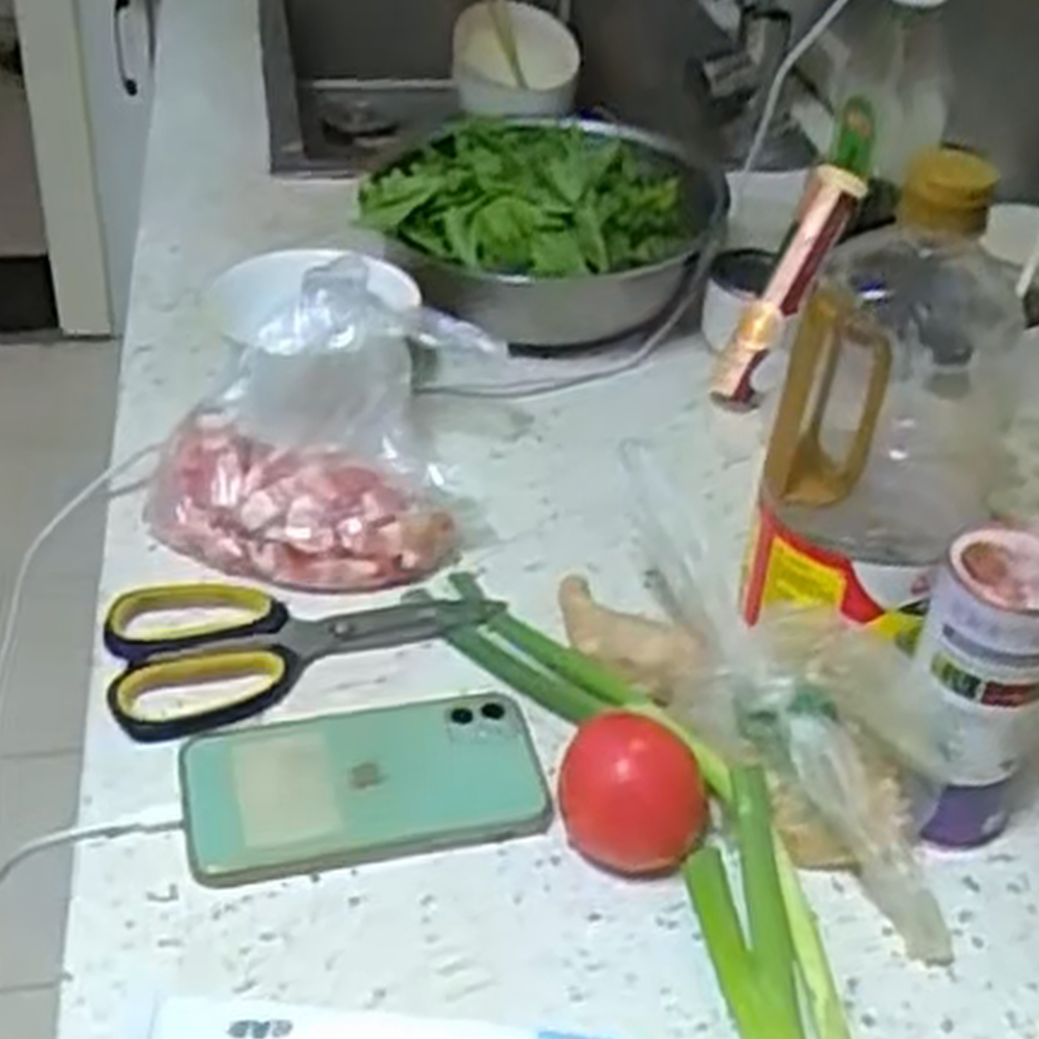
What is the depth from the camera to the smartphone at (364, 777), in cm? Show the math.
Edges: (182, 815), (539, 758)
Physical span across the view ~ 15.4 cm
Apparent span = sqrt((539 - 182)**2 + (815 - 758)**2) = 362 px
Focal length ~ 1470 px
Distance = focal length * physical span / apparent span = 1470 * 15.4 / 362 = 62.5 cm
